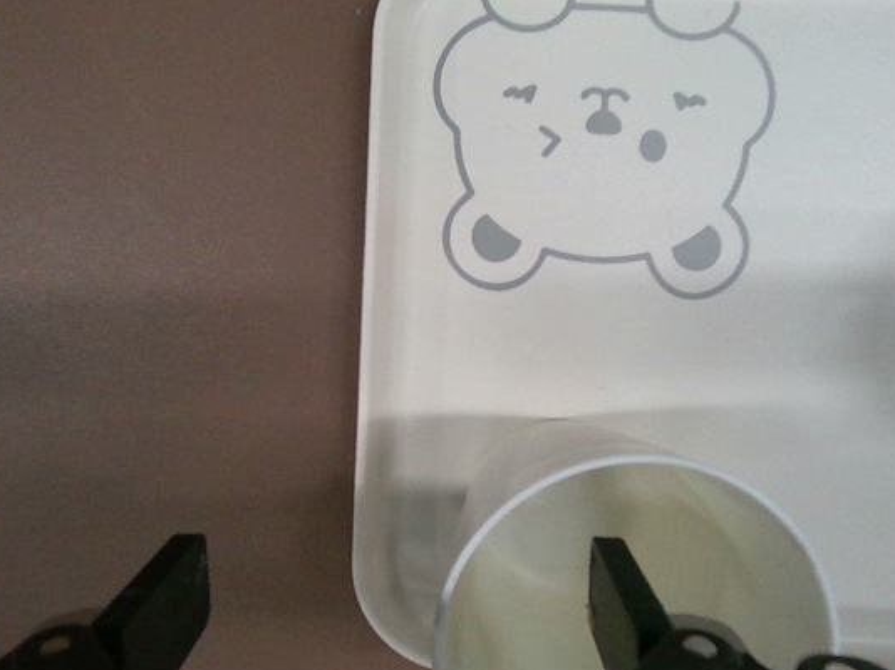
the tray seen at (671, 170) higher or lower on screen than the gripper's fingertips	higher
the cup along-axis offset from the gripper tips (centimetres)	1.6
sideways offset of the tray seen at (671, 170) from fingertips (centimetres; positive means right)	+8.2
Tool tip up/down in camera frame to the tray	up
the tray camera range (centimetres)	19.9
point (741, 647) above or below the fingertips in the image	below
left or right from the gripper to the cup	right
